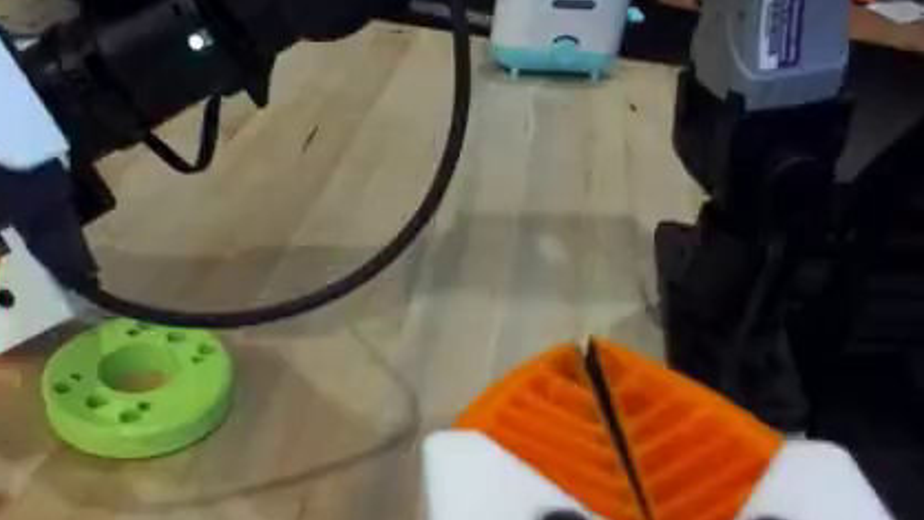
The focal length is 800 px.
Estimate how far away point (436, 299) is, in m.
0.493
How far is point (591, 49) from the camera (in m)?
0.803
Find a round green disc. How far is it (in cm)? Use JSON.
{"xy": [135, 383], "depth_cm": 40.5}
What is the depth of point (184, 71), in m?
0.355
